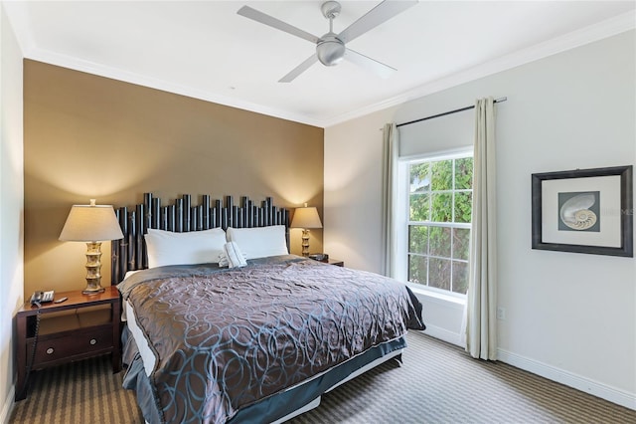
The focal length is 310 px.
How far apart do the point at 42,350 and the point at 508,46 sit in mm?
4497

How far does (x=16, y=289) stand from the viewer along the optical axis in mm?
2381

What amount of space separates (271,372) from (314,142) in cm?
373

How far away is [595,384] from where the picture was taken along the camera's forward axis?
2.34 m

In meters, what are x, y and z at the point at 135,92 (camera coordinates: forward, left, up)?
(3.24, 1.93, 1.27)

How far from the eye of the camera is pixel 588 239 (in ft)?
7.82

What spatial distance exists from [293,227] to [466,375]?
8.58ft

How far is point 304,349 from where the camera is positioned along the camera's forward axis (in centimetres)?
182

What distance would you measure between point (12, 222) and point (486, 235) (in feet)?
12.8

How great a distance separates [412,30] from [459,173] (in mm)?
1613

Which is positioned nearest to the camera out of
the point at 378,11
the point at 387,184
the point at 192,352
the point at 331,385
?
the point at 192,352

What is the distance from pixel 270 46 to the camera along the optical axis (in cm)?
264

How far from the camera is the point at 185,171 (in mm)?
3566

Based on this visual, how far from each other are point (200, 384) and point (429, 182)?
316 centimetres

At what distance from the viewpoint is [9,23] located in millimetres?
2164

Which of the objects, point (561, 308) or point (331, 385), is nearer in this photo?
point (331, 385)

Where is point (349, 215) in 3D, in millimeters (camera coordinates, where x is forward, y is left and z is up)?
(4473, -459, -51)

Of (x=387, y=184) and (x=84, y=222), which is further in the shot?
(x=387, y=184)

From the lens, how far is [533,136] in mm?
2697

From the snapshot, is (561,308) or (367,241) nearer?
(561,308)

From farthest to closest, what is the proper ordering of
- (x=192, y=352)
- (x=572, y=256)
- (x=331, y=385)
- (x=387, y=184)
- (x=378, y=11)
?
(x=387, y=184) → (x=572, y=256) → (x=331, y=385) → (x=378, y=11) → (x=192, y=352)

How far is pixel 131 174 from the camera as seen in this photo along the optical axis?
3.22 m

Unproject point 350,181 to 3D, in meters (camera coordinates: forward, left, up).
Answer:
(4.47, -0.47, 0.44)
